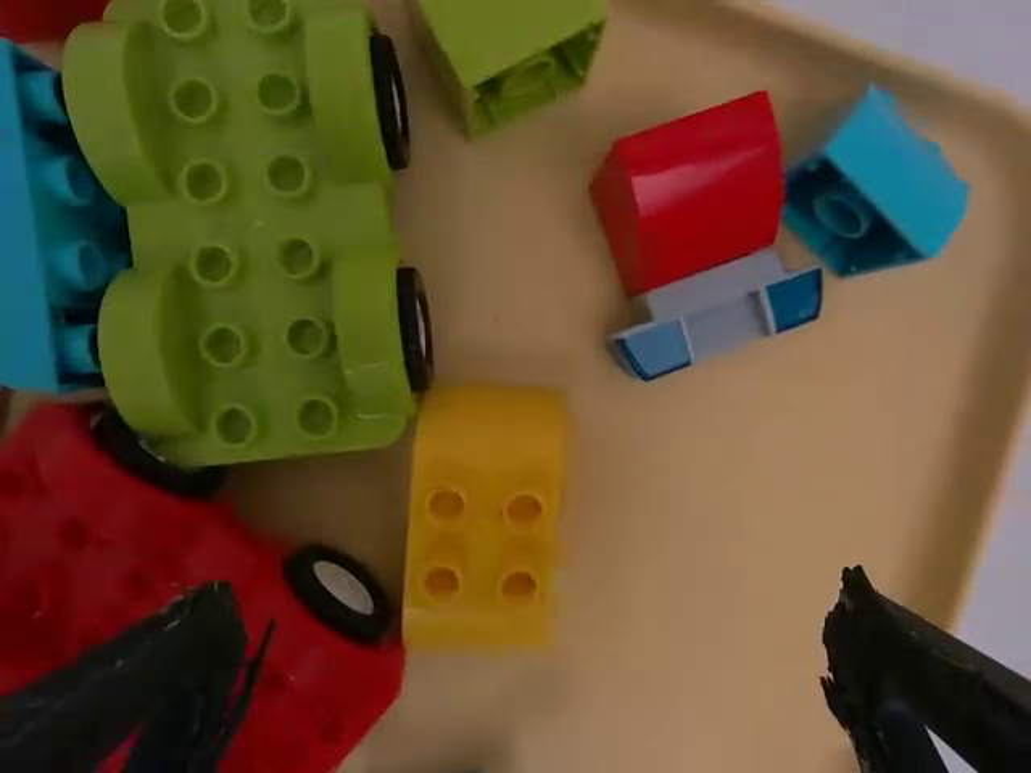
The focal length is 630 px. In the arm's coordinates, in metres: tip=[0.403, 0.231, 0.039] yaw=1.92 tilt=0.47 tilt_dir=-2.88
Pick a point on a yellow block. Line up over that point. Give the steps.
Yellow block: pixel (484, 520)
Going straight down, the gripper lands at: (524, 555)
Gap right in the image ≈ -0.009 m
Gap up in the image ≈ 0.008 m
Image right, in the arm's axes = (cos(yaw), sin(yaw)) = (cos(1.92), sin(1.92)) = (-0.342, 0.940)
Image up, in the arm's axes = (-sin(yaw), cos(yaw)) = (-0.940, -0.342)
Move = gap right · image right + gap up · image up = -0.009 · (-0.342, 0.940) + 0.008 · (-0.940, -0.342) = (-0.004, -0.011) m
Goal = tip + move = (0.403, 0.231) + (-0.004, -0.011) = (0.399, 0.220) m
Distance to move = √((-0.004)² + (-0.011)²) = 0.012 m
Lined up before the move (within 0.02 m)? 0.012 < 0.02, so yes
